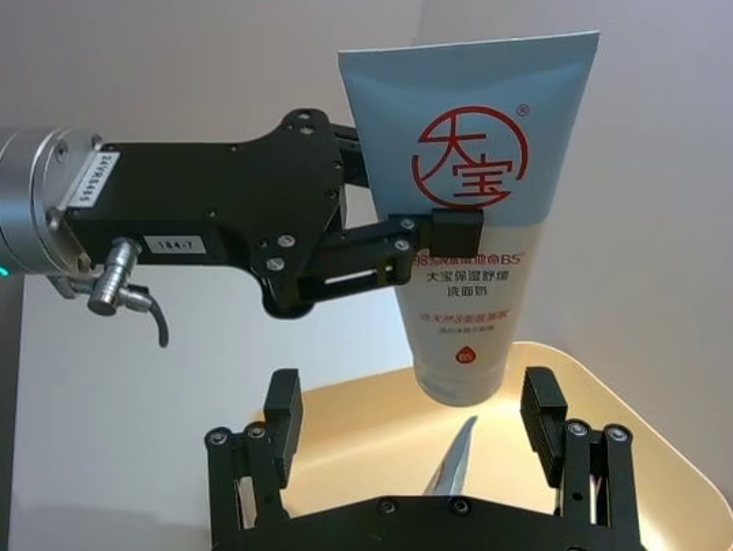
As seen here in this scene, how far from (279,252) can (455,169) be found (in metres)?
0.06

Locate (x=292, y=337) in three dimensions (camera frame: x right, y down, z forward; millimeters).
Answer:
(-86, 72, 624)

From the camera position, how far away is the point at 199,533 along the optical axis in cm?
42.5

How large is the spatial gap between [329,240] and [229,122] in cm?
64.4

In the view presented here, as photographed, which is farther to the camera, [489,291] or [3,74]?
[3,74]

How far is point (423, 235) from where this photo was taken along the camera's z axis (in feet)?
0.62

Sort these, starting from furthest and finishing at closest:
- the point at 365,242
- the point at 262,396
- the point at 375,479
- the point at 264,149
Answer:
1. the point at 262,396
2. the point at 375,479
3. the point at 264,149
4. the point at 365,242

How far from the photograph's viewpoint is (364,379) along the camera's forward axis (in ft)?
1.56

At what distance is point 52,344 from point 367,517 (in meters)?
0.58

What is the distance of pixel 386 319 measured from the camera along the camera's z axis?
26.34 inches

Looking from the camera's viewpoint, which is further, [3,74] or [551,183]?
[3,74]

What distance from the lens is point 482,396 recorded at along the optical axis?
0.27 metres

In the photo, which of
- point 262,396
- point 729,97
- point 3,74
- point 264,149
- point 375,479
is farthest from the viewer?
point 3,74

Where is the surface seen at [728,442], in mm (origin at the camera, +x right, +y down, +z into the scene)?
(288, 133, 415)

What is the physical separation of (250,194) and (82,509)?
0.38 meters

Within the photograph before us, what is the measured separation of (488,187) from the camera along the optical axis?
0.18m

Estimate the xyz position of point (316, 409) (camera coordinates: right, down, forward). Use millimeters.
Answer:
(-43, 117, 466)

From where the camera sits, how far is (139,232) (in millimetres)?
187

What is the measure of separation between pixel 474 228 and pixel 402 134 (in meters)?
0.04

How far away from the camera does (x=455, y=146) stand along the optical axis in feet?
0.57

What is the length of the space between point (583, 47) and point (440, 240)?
75mm

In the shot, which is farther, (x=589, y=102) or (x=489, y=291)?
(x=589, y=102)

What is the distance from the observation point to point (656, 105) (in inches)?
17.03
